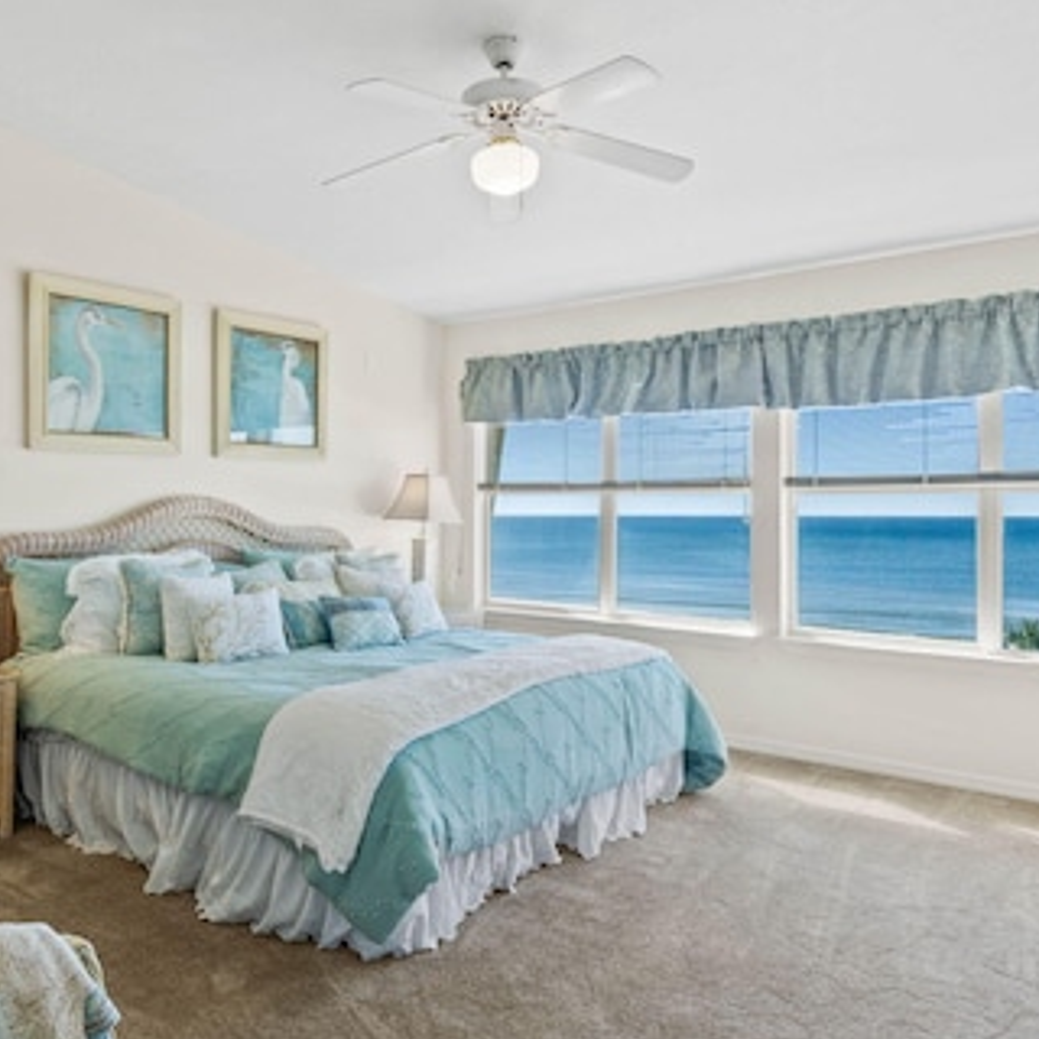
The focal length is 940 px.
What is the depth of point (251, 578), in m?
4.398
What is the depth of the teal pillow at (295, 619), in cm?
414.8
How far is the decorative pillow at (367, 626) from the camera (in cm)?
413.3
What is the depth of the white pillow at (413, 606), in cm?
443.8
